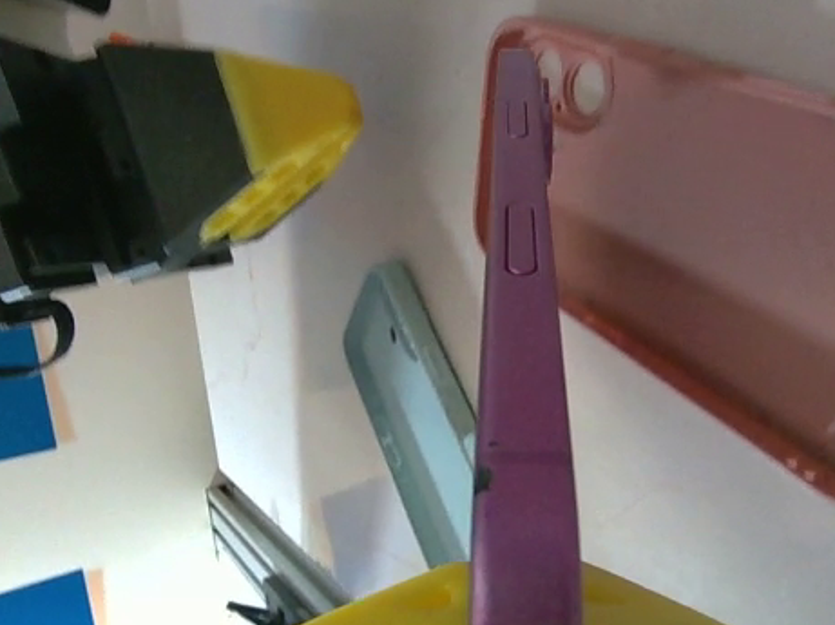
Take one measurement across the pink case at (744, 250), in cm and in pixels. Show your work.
Actual size ~ 7.4 cm
Edge pixels: (702, 405), (789, 85)
Size in the image = sqrt((789 - 702)**2 + (405 - 85)**2) = 332 px
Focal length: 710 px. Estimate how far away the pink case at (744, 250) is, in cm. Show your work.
Distance from the camera = focal length * actual size / size in the image = 710 * 7.4 / 332 = 15.8 cm
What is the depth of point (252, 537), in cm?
62.4
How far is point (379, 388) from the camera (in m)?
0.34
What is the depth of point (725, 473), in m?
0.18
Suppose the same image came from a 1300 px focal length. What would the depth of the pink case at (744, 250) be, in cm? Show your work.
Distance from the camera = focal length * actual size / size in the image = 1300 * 7.4 / 332 = 29.0 cm
